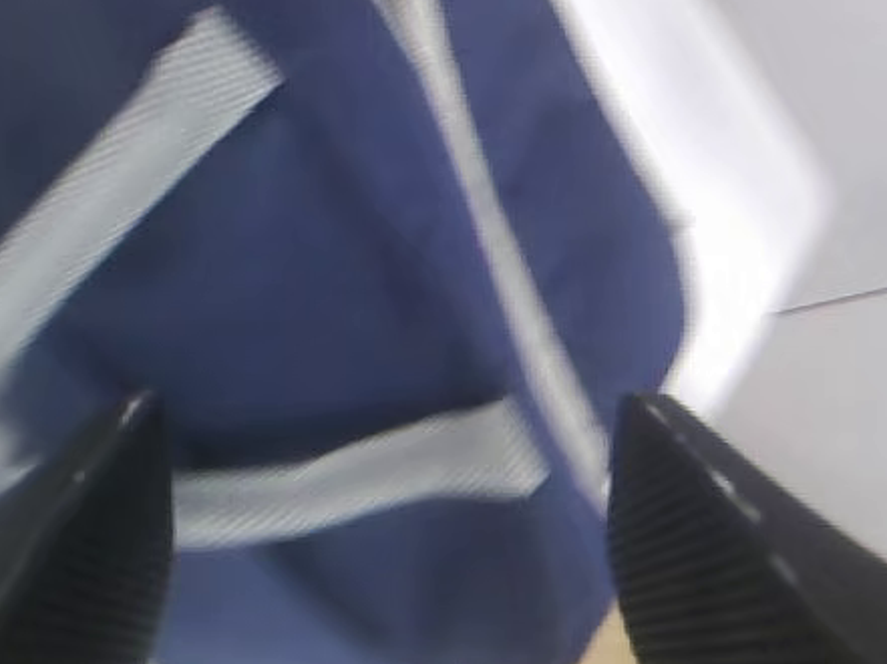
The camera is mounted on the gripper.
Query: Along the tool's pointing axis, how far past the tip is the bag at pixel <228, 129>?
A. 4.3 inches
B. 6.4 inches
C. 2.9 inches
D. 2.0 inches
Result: C. 2.9 inches
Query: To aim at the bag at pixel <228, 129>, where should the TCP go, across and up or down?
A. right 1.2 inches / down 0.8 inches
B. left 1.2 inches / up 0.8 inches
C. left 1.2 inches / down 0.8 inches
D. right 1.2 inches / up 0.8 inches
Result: B. left 1.2 inches / up 0.8 inches
